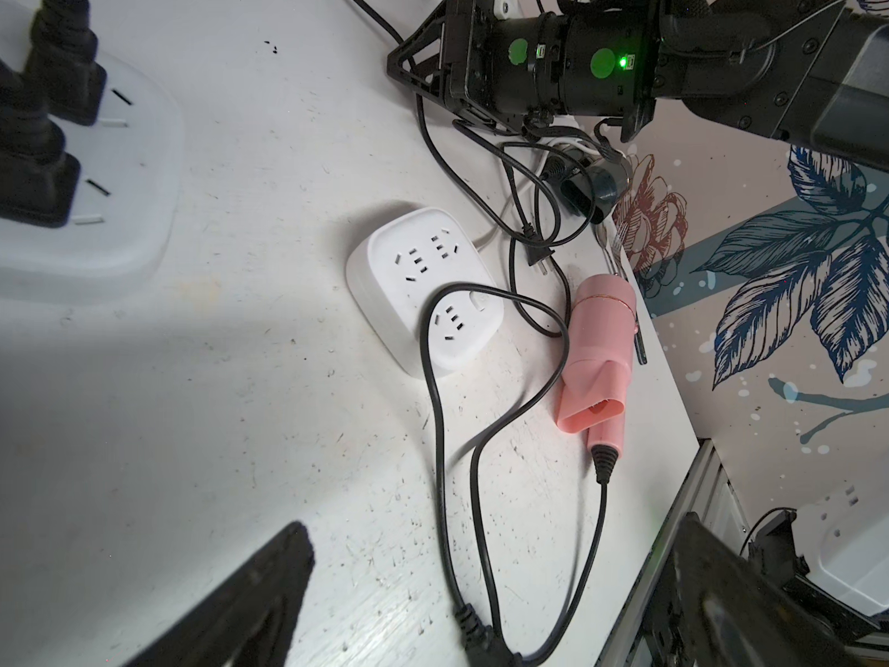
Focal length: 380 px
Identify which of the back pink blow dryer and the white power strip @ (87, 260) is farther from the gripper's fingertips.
back pink blow dryer
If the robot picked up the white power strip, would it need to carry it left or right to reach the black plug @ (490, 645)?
right
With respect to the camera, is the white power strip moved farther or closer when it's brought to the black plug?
farther
